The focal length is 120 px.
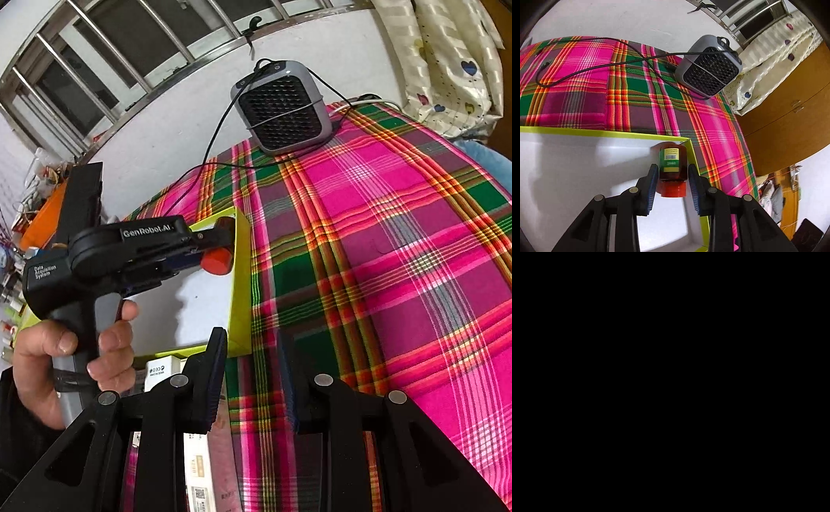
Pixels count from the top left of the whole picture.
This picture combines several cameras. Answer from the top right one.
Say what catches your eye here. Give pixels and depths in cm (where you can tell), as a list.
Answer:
- wooden cabinet [791, 120]
- red cap [673, 190]: 11.2 cm
- grey fan heater [710, 66]: 19.4 cm
- black cable [601, 66]
- brown bottle [673, 162]: 11.4 cm

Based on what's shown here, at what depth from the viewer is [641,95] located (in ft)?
0.569

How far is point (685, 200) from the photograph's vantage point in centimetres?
13.9

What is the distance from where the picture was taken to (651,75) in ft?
0.682

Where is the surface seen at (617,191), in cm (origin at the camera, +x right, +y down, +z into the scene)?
(-5.8, 5.7, 10.2)

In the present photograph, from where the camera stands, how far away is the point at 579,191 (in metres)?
0.080

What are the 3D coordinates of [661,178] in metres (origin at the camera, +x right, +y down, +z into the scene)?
(-0.012, 0.042, 0.113)

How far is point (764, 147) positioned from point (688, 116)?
941 mm

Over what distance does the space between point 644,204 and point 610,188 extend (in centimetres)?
5.6

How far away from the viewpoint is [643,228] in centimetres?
9.8

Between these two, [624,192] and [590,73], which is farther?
[590,73]

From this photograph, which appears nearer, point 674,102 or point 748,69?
point 674,102

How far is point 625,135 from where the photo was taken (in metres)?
0.105

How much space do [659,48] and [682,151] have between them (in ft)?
1.698

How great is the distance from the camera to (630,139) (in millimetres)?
111

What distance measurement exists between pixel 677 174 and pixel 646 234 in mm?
81

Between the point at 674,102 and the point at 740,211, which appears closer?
the point at 740,211

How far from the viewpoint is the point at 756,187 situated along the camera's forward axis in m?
0.270
